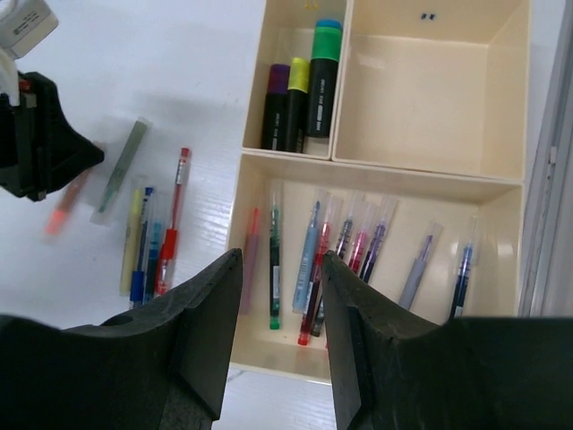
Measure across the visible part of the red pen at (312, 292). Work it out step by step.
True size ≈ 14.0 cm
Opposite edges: (300, 344), (335, 197)
Apparent size = √((335 − 300)² + (344 − 197)²) = 151 px
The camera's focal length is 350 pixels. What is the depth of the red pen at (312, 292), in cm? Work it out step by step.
Depth = focal length × true size / apparent size = 350 × 14.0 / 151 = 32.5 cm
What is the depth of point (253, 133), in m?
0.313
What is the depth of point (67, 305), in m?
0.349
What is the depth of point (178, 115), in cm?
36.8
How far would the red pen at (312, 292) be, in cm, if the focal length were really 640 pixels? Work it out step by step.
Depth = focal length × true size / apparent size = 640 × 14.0 / 151 = 59.3 cm
